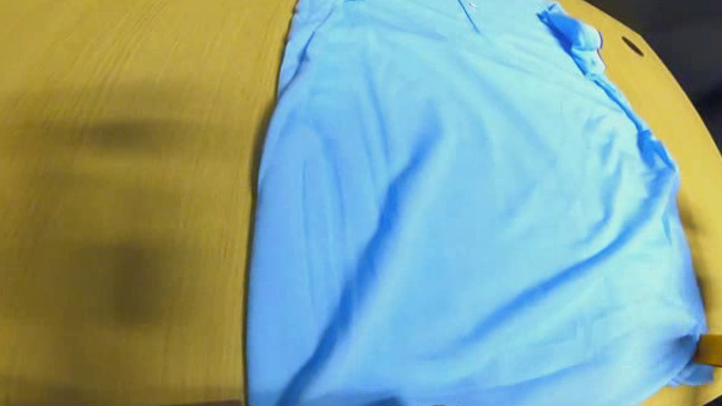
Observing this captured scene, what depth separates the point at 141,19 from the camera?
21.7 cm

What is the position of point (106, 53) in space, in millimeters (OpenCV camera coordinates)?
(-155, -112, 192)

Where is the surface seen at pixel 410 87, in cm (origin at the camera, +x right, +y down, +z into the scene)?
(3.1, -8.3, 23.9)

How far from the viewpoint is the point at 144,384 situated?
0.387ft

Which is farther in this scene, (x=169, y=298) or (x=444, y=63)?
(x=444, y=63)

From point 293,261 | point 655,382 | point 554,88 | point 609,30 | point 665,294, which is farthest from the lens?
point 609,30

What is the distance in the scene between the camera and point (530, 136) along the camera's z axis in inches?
10.05

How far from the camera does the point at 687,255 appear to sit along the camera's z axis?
0.267 metres

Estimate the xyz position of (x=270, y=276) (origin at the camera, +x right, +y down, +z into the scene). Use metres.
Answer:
(-0.037, 0.033, 0.155)

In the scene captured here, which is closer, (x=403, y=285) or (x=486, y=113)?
(x=403, y=285)

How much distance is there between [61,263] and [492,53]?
0.338 m

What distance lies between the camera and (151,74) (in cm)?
19.3

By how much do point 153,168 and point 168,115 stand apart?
37 mm

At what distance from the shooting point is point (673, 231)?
0.891 ft

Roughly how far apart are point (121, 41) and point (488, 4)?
1.203 feet

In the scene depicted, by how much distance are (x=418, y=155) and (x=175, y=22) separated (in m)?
0.191

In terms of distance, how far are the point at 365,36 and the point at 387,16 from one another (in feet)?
0.158

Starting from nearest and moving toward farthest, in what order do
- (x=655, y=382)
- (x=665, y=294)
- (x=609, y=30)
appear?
1. (x=655, y=382)
2. (x=665, y=294)
3. (x=609, y=30)

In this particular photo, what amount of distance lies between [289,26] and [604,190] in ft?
0.861

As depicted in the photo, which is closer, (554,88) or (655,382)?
(655,382)

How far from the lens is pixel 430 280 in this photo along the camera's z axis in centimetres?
17.5

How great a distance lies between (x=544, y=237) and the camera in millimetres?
212

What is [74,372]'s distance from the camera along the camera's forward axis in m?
0.110
